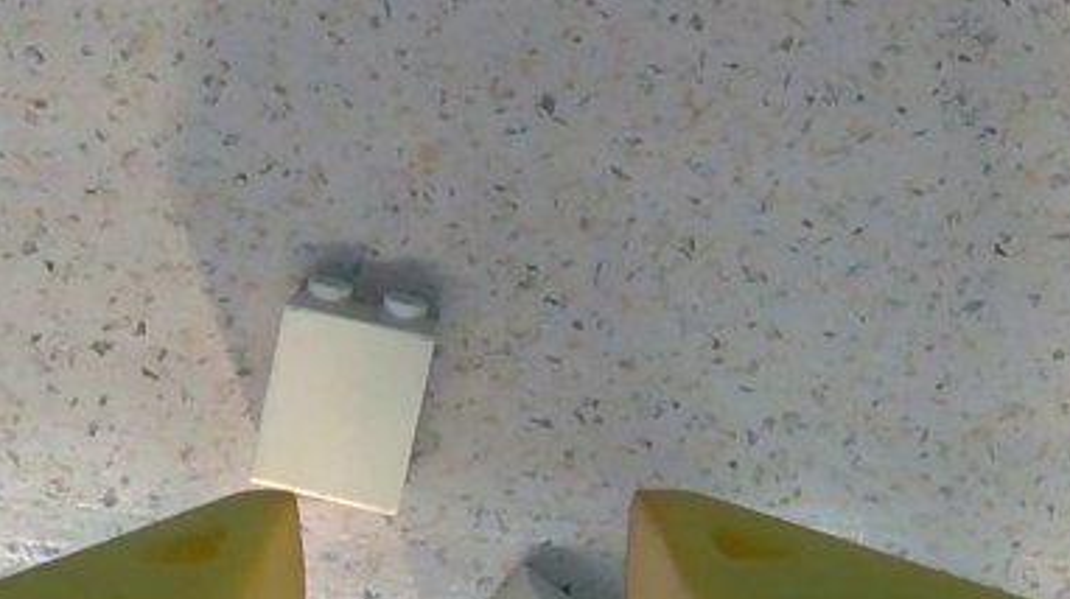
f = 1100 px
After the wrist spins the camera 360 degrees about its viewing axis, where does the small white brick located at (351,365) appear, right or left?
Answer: left
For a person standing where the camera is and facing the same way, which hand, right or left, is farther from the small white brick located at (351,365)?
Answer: right
